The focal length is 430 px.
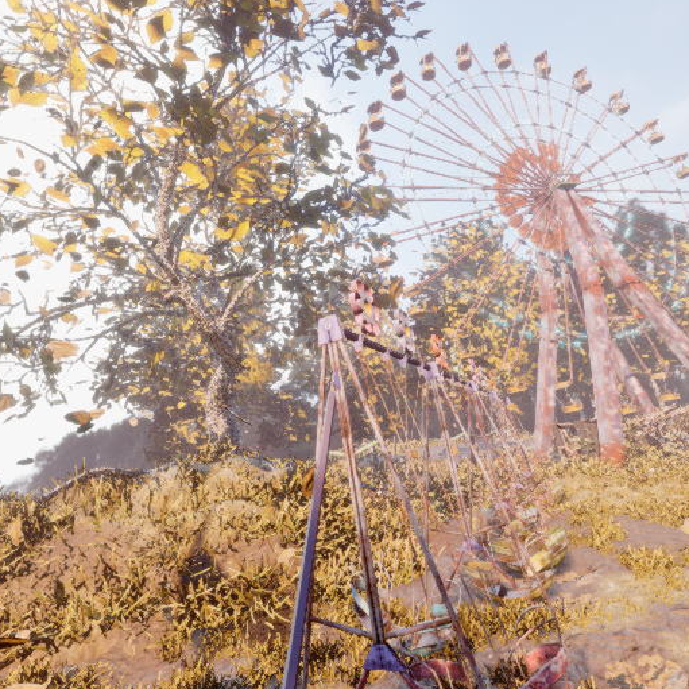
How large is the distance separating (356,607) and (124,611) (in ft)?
22.9

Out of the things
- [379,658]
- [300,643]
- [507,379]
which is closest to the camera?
[300,643]

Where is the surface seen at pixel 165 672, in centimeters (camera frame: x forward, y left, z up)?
(1099, 444, -802)

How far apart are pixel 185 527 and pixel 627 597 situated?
495 inches

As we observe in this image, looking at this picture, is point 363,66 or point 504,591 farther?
point 363,66

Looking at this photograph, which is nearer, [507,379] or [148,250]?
[148,250]

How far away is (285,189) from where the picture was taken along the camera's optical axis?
903 inches

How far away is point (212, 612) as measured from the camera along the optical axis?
12.5 meters

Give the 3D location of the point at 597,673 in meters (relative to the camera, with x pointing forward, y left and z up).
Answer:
(8.34, -4.52, -5.86)

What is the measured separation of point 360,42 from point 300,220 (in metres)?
7.57

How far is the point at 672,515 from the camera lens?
1700 cm

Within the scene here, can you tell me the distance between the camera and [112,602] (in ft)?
39.7

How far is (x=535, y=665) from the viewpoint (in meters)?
6.96

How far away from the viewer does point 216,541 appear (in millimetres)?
14374

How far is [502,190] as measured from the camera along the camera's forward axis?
44670 mm

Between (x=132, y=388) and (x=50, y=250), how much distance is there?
116 feet

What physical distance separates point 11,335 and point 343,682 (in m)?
13.9

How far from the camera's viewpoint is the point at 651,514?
58.5ft

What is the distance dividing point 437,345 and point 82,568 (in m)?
13.4

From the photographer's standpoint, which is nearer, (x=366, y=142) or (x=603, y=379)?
(x=603, y=379)

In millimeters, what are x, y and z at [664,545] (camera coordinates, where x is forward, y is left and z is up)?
(14565, -10093, -6309)

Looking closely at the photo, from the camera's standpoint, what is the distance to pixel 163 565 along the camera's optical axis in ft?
45.2

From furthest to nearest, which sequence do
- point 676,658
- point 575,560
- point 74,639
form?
point 575,560 > point 74,639 > point 676,658
